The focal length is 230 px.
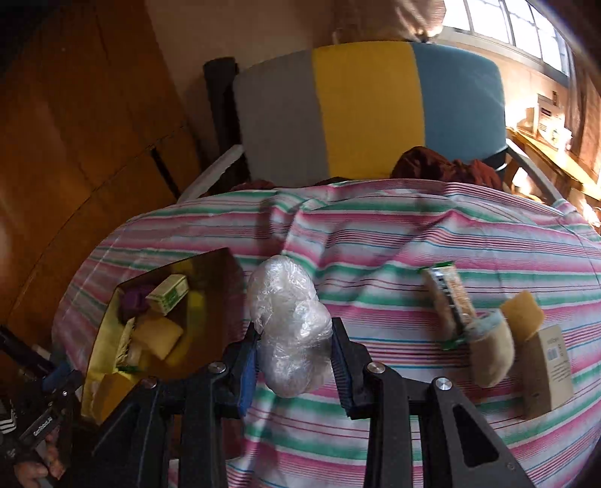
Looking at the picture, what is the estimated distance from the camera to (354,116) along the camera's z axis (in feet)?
2.29

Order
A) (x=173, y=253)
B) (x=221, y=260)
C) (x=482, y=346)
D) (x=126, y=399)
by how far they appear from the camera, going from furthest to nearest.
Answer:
(x=173, y=253), (x=221, y=260), (x=482, y=346), (x=126, y=399)

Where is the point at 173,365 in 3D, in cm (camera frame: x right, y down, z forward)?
(-17.4, 14.6, 27.2)

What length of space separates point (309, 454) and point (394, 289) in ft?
0.71

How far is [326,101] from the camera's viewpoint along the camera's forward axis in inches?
27.38

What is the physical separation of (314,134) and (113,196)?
3.048 ft

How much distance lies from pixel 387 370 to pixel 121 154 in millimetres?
1242

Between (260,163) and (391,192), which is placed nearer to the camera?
(391,192)

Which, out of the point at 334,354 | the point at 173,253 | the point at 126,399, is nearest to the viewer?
the point at 126,399

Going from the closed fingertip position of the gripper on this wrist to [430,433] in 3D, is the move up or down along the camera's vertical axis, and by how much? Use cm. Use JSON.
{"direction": "down", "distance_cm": 2.1}

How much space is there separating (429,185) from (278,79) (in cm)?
73.7

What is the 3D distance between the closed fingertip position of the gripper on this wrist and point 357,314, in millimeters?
153

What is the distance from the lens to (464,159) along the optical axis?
0.63 meters

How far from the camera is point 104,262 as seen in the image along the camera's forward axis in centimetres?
54.9

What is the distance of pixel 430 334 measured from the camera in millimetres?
224

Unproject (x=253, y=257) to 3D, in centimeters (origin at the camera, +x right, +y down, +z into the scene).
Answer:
(-6.8, -0.8, 37.3)

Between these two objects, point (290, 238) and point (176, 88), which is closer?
point (290, 238)

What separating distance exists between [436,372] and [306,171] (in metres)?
0.88

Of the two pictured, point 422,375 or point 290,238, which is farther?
point 290,238

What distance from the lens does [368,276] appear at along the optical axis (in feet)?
0.94

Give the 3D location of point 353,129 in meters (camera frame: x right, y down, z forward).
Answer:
(0.214, -0.490, 0.731)

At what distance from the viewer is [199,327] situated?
307 mm

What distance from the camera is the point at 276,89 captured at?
2.380 feet

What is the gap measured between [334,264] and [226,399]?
272 millimetres

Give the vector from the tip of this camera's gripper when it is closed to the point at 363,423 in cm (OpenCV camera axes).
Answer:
(6.5, 12.1, 5.0)

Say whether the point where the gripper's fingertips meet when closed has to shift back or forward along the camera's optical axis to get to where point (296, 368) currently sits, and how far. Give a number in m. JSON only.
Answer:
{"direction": "back", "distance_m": 0.028}

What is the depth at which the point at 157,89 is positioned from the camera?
84.2 centimetres
